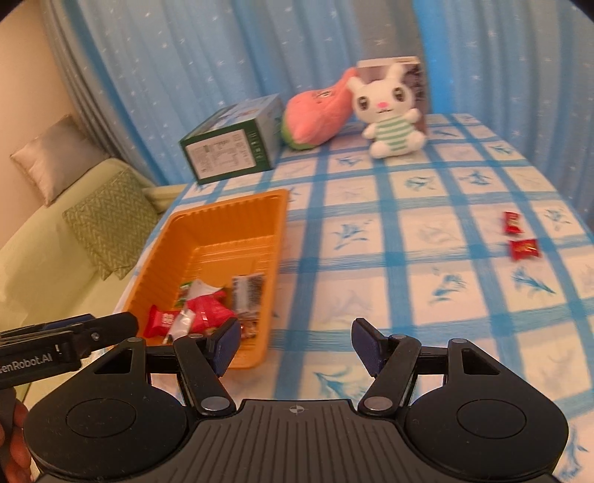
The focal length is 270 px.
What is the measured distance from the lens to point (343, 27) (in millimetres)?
597

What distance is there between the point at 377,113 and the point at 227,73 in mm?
611

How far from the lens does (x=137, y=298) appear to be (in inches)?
13.09

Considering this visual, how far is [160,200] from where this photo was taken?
1.235 metres

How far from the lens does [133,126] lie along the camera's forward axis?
113.1 centimetres

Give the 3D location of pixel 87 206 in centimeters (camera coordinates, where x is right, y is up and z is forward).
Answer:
(-91.5, 22.4, 95.3)

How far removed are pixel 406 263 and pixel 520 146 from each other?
0.695 metres

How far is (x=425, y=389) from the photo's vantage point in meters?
0.203

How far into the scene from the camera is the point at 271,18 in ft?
1.970

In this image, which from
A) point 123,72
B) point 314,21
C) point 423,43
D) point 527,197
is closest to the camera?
point 527,197

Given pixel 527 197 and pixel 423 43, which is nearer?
pixel 527 197

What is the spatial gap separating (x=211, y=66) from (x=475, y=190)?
90.1 cm

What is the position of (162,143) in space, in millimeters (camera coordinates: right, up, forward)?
(-660, 562, 1179)

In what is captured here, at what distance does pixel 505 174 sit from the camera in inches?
15.40

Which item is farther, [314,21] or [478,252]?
[314,21]

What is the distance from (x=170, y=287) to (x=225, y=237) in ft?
0.404

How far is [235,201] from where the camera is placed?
1.379 ft
